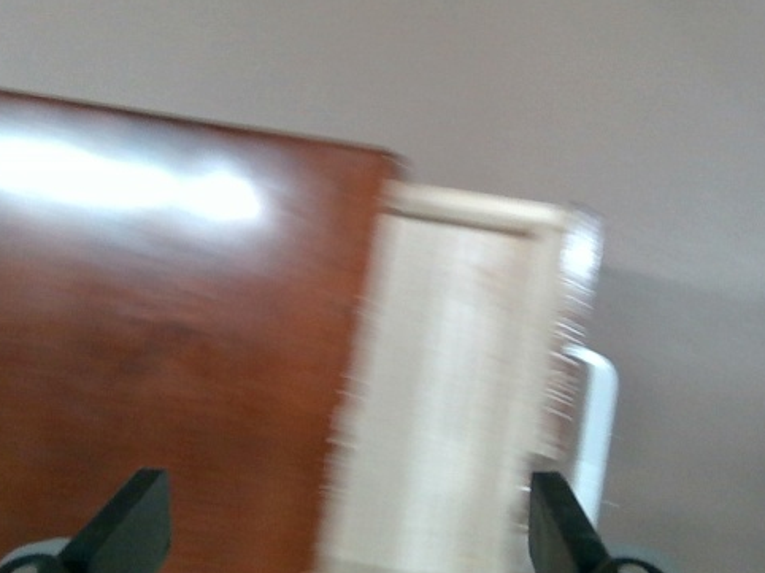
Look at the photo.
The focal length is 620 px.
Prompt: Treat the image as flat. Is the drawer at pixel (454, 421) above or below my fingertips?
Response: above

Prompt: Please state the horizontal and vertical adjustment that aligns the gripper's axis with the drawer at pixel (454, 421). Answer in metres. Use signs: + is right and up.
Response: (0.054, -0.058)

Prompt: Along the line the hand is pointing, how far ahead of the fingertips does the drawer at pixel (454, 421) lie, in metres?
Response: 0.237

